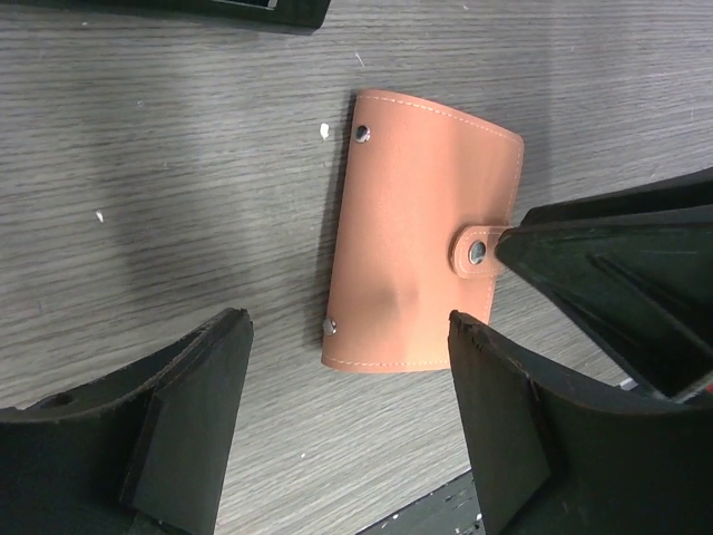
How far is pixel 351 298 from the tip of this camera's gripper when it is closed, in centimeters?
2.0

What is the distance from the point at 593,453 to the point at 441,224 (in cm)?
11.8

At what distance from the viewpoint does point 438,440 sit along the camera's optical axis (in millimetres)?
228

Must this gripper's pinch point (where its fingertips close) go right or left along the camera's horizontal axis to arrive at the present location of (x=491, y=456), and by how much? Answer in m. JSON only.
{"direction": "right", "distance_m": 0.036}

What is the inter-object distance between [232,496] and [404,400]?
0.086m

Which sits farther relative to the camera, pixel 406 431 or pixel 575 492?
pixel 406 431

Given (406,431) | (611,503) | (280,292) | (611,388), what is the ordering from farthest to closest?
(406,431) → (280,292) → (611,388) → (611,503)

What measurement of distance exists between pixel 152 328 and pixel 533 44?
20.2 centimetres

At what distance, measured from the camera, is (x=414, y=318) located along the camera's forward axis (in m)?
0.175

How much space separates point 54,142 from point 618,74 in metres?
0.262

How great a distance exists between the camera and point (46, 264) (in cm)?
12.9

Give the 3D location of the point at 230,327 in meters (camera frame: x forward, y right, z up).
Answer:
(0.125, -0.037, -0.016)

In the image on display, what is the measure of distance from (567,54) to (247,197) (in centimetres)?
17.3

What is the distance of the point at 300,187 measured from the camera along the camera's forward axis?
16.2 centimetres

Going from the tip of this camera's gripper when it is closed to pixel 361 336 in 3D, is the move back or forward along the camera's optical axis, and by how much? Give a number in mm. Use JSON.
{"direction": "forward", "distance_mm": 21}

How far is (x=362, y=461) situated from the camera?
0.675ft

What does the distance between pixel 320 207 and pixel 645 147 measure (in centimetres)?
21.5

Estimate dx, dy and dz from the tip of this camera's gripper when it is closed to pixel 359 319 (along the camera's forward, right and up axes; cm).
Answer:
(1.9, 0.4, -0.1)

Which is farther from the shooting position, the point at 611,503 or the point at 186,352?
the point at 186,352

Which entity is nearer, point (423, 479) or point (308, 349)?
point (308, 349)

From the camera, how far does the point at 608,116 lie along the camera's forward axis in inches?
9.33

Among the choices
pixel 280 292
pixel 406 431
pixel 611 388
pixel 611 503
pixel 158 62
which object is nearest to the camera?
pixel 611 503

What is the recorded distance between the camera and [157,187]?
139 millimetres

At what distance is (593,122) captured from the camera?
23.2cm

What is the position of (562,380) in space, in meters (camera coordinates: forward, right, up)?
(0.086, 0.040, -0.022)

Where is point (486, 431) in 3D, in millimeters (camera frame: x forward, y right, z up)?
(108, 32, -40)

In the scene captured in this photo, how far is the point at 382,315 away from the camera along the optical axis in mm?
170
